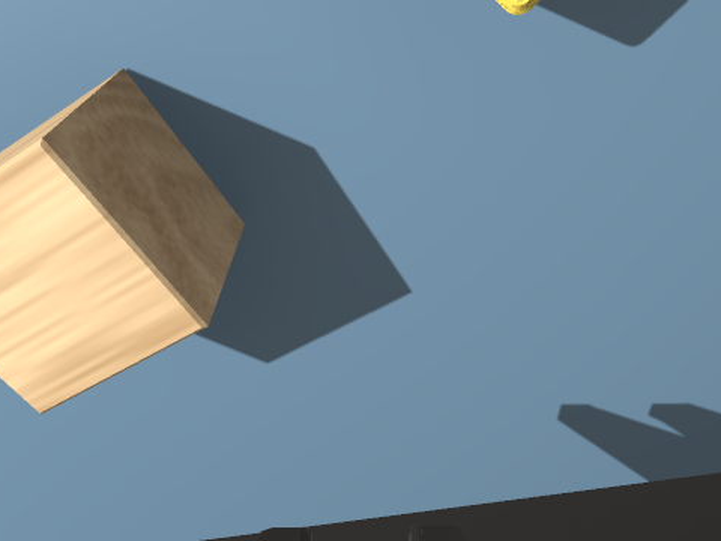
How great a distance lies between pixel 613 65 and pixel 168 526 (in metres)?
0.200

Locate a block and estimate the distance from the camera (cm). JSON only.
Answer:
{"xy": [74, 248], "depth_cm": 13.2}

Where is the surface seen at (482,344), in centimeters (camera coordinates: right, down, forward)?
(3.5, 2.1, 19.8)

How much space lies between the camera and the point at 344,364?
0.666 feet

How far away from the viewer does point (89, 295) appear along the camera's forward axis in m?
0.137

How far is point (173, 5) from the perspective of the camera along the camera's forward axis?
6.03 inches

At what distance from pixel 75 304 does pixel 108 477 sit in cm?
11.3

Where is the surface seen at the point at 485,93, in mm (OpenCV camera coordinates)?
(29, -41, 161)

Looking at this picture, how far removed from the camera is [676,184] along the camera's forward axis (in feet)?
0.564

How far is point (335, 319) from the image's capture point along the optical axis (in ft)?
0.640

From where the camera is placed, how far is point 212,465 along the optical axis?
22.5 centimetres

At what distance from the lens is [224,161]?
17.2cm

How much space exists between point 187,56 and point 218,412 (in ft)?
0.350

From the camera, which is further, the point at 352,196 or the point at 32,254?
the point at 352,196

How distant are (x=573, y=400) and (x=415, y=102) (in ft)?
0.337

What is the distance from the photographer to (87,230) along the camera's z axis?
130 mm
